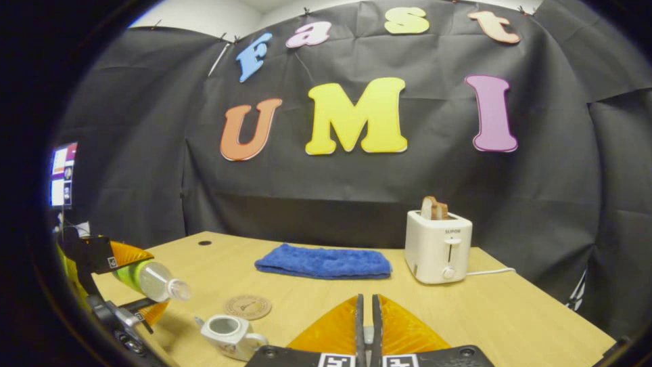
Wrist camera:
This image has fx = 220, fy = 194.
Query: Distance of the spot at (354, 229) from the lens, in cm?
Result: 68.8 centimetres
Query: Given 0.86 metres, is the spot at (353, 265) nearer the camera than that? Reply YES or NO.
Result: YES
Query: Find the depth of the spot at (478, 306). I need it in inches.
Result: 10.2 inches
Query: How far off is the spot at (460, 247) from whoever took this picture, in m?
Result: 0.363 metres
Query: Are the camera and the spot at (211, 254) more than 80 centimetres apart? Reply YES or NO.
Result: NO
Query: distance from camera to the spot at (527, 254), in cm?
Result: 43.1 centimetres
